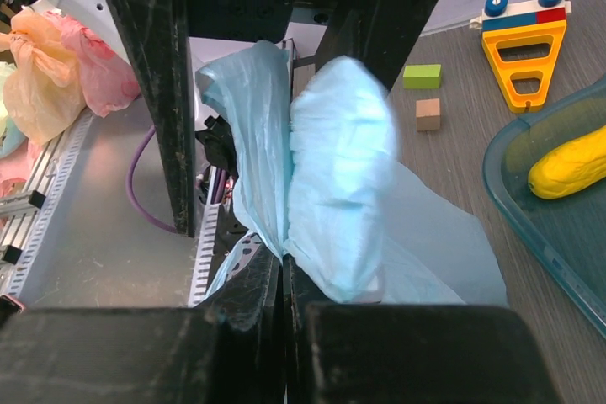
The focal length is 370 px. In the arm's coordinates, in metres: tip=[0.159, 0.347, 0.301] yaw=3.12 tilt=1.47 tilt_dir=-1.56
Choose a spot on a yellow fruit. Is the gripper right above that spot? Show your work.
Yellow fruit: at (597, 155)
Where the gripper would land: (280, 244)
Offset right in the image ≈ 0.255 m
Offset up in the image ≈ 0.171 m
Image right, in the arm's axes = (cos(yaw), sin(yaw)) = (cos(3.12), sin(3.12)) = (-1.000, 0.022)
Image up, in the arm's axes = (-sin(yaw), cos(yaw)) = (-0.022, -1.000)
Move = offset right × image right + offset up × image up = 0.255 × (-1.000, 0.022) + 0.171 × (-0.022, -1.000) = (-0.259, -0.165) m
Goal = tip + move = (0.159, 0.347) + (-0.259, -0.165) = (-0.100, 0.182) m
Length of the move = √((-0.259)² + (-0.165)²) = 0.307 m
Lined up (within 0.02 m)? 0.307 ≥ 0.02, so no
